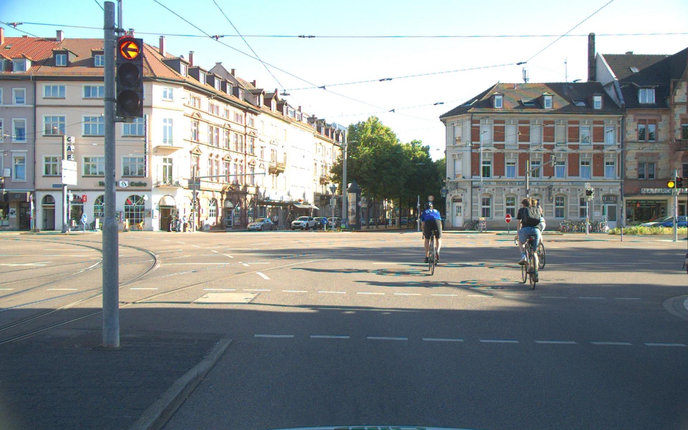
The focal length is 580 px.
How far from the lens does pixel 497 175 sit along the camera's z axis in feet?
190

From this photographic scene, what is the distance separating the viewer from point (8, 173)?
186 feet

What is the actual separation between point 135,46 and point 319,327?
3863 mm

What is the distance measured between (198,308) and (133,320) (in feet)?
3.56

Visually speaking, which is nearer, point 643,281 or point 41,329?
point 41,329

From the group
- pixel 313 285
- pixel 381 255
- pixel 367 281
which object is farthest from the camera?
pixel 381 255

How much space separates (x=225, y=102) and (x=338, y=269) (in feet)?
186

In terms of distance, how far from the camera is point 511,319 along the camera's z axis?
27.7 ft

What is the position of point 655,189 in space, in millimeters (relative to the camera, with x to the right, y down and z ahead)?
(29681, -2000, 56157)

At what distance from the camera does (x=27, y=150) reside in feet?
187

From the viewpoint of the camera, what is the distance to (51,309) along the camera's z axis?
337 inches

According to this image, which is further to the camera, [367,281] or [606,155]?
[606,155]

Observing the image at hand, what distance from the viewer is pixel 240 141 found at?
72194mm

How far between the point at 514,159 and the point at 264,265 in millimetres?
47084

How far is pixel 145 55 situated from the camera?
6.17 metres

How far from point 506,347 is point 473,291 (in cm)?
463

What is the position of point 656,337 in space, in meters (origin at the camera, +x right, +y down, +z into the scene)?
(3.92, 1.53, 7.38)

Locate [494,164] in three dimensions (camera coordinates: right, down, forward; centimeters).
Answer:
(1450, -452, 5798)

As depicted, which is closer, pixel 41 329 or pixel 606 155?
pixel 41 329

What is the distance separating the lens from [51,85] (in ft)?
187

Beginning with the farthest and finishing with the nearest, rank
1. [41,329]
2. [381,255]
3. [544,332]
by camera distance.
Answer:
[381,255]
[544,332]
[41,329]

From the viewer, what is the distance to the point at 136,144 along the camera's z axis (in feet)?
188

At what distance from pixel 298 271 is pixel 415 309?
5.78 meters
